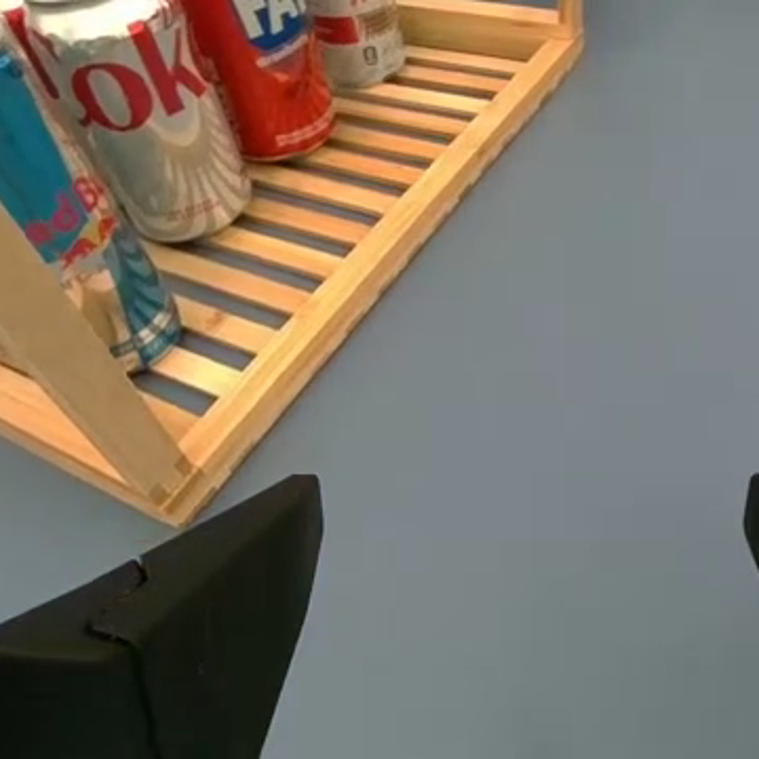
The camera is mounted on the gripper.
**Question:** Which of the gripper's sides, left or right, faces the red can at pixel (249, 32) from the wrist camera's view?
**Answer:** left

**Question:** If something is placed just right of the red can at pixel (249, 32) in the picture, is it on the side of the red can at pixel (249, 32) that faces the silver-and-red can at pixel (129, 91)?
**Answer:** no

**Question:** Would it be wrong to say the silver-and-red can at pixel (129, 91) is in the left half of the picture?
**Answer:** no

